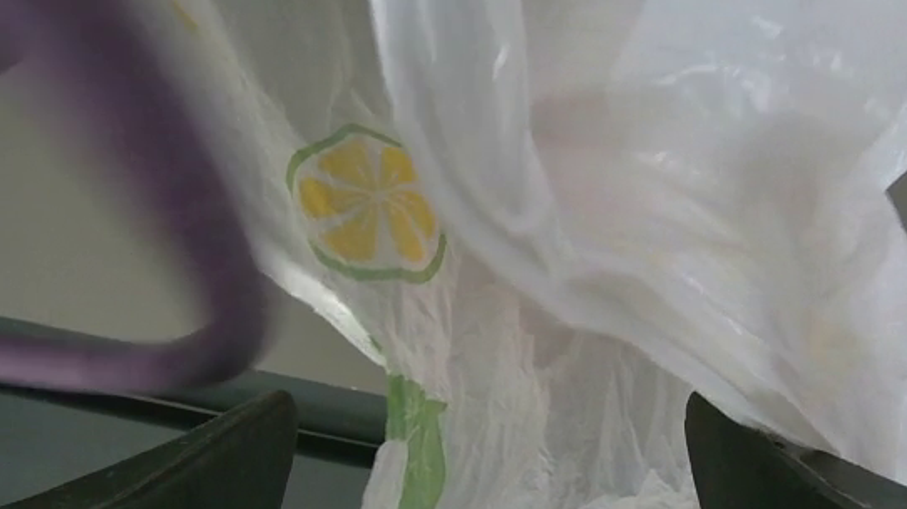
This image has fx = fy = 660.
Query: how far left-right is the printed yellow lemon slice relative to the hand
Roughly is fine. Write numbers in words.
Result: left: five centimetres
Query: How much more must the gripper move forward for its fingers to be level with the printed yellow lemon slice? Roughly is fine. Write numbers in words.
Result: eleven centimetres
